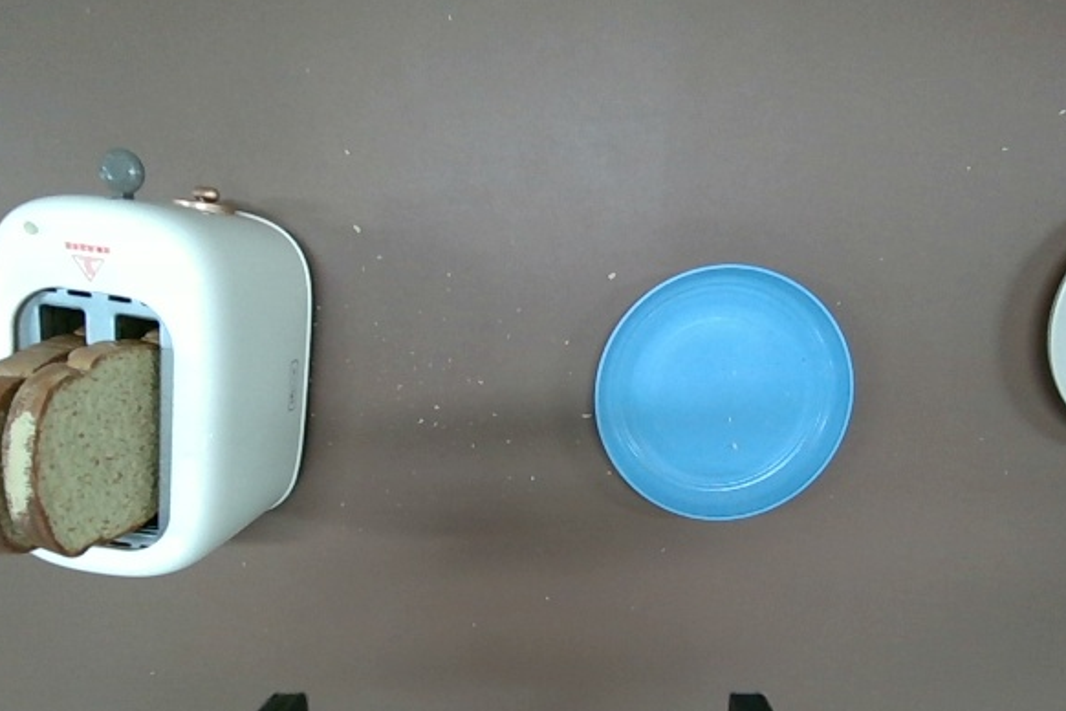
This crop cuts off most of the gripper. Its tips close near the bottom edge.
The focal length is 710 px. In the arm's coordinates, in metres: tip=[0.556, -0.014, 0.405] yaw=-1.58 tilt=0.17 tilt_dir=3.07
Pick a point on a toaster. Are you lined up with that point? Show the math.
Toaster: at (196, 270)
Where the gripper would land: (559, 381)
Error right in the image: about -0.196 m
Error up in the image: about 0.094 m
Image right, in the arm's axes = (cos(yaw), sin(yaw)) = (cos(-1.58), sin(-1.58)) = (-0.009, -1.000)
Image up, in the arm's axes = (-sin(yaw), cos(yaw)) = (1.000, -0.009)
Move = error right * image right + error up * image up = -0.196 * (-0.009, -1.000) + 0.094 * (1.000, -0.009) = (0.096, 0.195) m
Target = tip + move = (0.556, -0.014) + (0.096, 0.195) = (0.652, 0.181) m
Length of the move = sqrt(0.096^2 + 0.195^2) = 0.217 m
Lined up (within 0.02 m)? 0.217 >= 0.02, so no
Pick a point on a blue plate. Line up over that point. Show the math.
Blue plate: at (726, 374)
Where the gripper would land: (559, 381)
Error right in the image: about 0.131 m
Error up in the image: about 0.004 m
Image right, in the arm's axes = (cos(yaw), sin(yaw)) = (cos(-1.58), sin(-1.58)) = (-0.009, -1.000)
Image up, in the arm's axes = (-sin(yaw), cos(yaw)) = (1.000, -0.009)
Move = error right * image right + error up * image up = 0.131 * (-0.009, -1.000) + 0.004 * (1.000, -0.009) = (0.003, -0.131) m
Target = tip + move = (0.556, -0.014) + (0.003, -0.131) = (0.559, -0.145) m
Length of the move = sqrt(0.003^2 + (-0.131)^2) = 0.131 m
Lined up to begin with (within 0.02 m)? 0.131 >= 0.02, so no
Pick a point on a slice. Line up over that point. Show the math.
Slice: at (81, 422)
Where the gripper would land: (559, 381)
Error right in the image: about -0.242 m
Error up in the image: about 0.020 m (measured in the arm's xy plane; from this camera angle, the point appears below the landing spot)
Image right, in the arm's axes = (cos(yaw), sin(yaw)) = (cos(-1.58), sin(-1.58)) = (-0.009, -1.000)
Image up, in the arm's axes = (-sin(yaw), cos(yaw)) = (1.000, -0.009)
Move = error right * image right + error up * image up = -0.242 * (-0.009, -1.000) + 0.020 * (1.000, -0.009) = (0.022, 0.242) m
Target = tip + move = (0.556, -0.014) + (0.022, 0.242) = (0.578, 0.228) m
Length of the move = sqrt(0.022^2 + 0.242^2) = 0.243 m
Lined up to begin with (within 0.02 m)? 0.243 >= 0.02, so no
